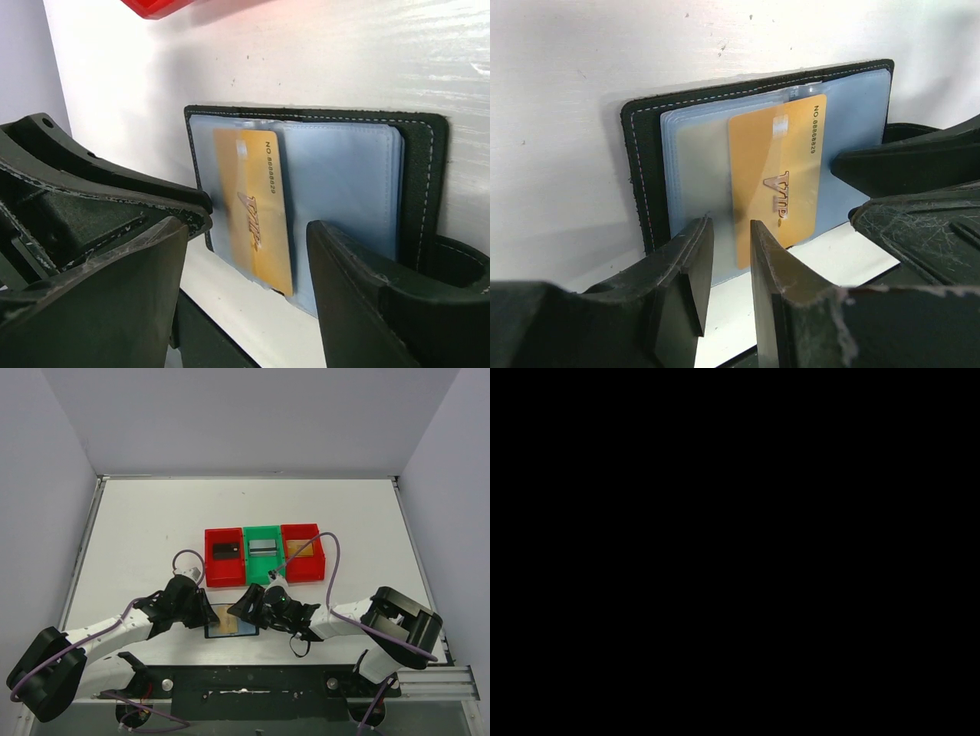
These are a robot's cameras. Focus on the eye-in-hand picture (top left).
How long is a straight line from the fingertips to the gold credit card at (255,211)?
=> about 1.3 in
